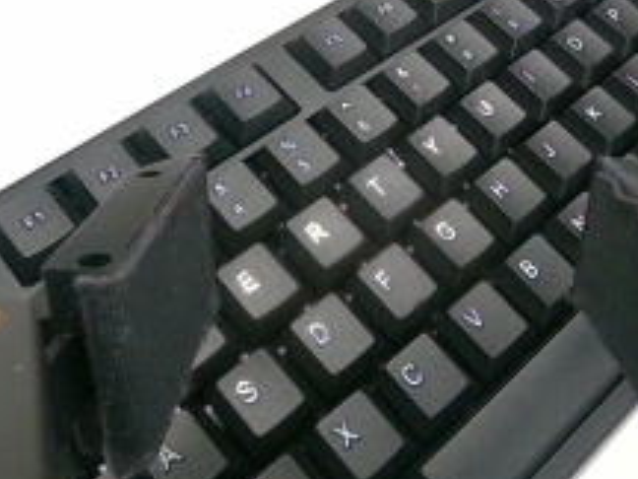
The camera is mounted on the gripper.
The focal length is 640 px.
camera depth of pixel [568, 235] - 14.9 cm
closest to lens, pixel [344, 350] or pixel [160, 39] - pixel [344, 350]
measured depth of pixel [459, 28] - 17.6 cm
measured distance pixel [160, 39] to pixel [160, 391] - 13.7 cm
